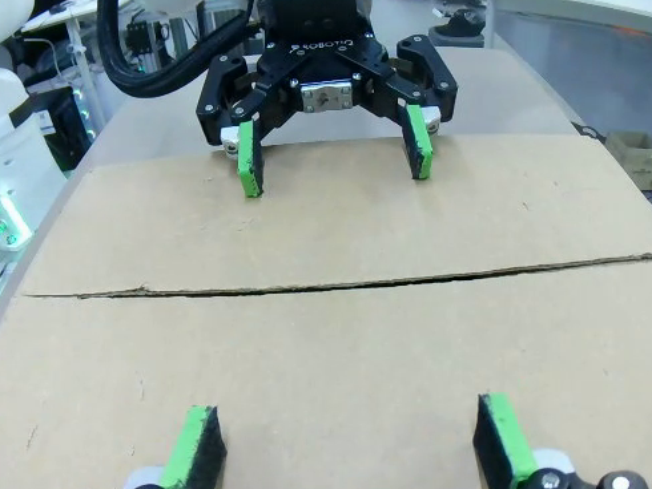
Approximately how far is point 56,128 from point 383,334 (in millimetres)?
1920

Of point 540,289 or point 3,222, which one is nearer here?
point 540,289

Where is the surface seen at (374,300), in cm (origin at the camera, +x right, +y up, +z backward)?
(2.0, -2.3, -19.7)

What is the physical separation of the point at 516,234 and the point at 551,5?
1.393m

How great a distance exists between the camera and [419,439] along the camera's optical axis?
14.1 centimetres

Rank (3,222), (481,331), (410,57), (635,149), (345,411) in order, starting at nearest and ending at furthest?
(345,411)
(481,331)
(410,57)
(3,222)
(635,149)

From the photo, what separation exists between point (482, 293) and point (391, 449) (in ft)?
0.280

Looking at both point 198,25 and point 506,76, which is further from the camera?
point 198,25

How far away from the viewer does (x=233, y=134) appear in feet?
0.855

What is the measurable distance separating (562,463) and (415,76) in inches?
9.93

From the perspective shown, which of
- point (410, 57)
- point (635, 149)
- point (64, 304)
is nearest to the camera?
point (64, 304)

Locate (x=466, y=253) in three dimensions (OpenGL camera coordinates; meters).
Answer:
(0.064, -0.004, -0.214)

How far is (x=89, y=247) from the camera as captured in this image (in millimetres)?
234

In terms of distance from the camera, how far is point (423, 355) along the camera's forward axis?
6.52 inches

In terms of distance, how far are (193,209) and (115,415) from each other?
12.8 centimetres

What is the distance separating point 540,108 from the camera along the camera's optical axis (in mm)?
543

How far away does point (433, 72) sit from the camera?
26.6cm

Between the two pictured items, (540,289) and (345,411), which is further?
(540,289)

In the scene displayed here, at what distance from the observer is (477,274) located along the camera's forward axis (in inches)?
8.08

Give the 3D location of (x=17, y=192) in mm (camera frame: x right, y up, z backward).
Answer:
(-428, 80, -576)

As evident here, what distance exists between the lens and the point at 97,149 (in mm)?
539

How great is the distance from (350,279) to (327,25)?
164 mm

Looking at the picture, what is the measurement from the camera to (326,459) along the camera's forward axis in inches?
5.41
